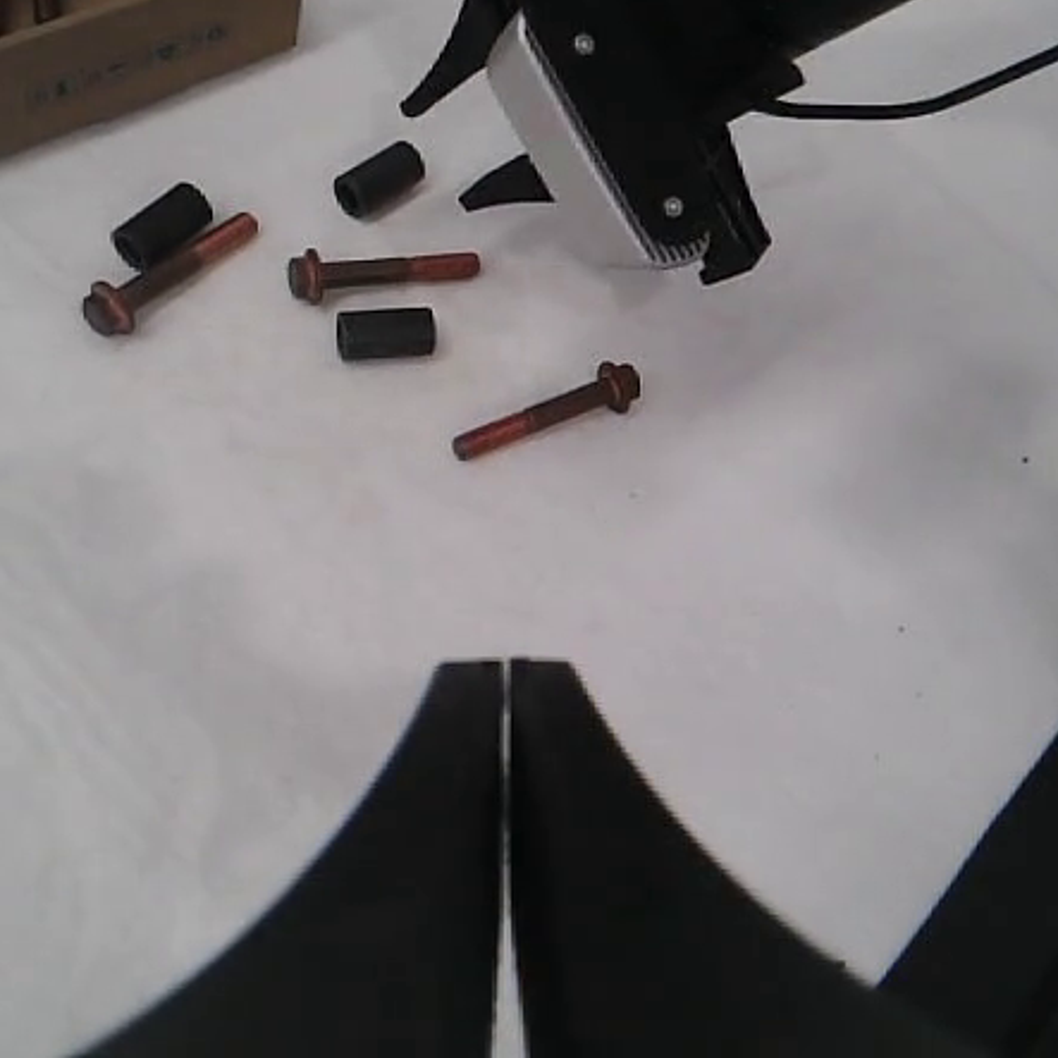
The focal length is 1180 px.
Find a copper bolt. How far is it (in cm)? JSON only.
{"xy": [113, 306], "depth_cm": 40.1}
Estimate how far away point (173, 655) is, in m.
0.362
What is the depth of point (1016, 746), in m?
0.398
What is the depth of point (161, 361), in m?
0.411
